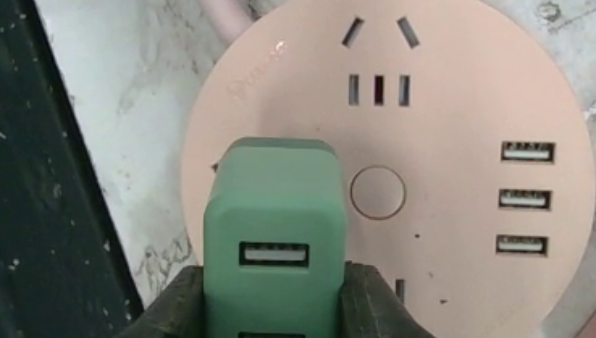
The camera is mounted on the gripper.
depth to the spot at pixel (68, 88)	224mm
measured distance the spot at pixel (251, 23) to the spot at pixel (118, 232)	83mm
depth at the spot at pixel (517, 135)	170mm
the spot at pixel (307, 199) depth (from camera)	124mm
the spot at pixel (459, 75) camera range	171mm
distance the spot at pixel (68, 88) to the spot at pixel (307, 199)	128mm
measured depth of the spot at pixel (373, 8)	172mm
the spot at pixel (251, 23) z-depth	198mm
